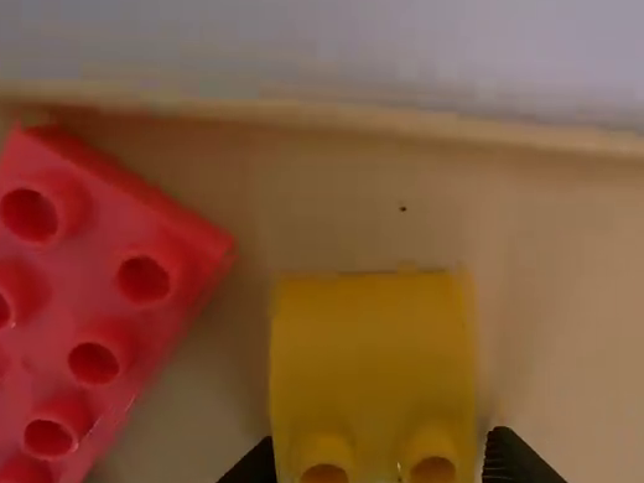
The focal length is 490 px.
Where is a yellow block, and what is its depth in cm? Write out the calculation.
Position in the image: (372, 339)
Edge pixels: (271, 422), (476, 422)
Span in pixels = 476 - 271 = 205 px
Real span ≈ 2.9 cm
Depth = focal length * real span / span in pixels = 490 * 2.9 / 205 = 6.9 cm
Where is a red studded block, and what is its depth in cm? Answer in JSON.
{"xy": [94, 333], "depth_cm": 6.8}
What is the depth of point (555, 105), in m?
0.078
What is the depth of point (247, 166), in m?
0.072
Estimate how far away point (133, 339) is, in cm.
7.0
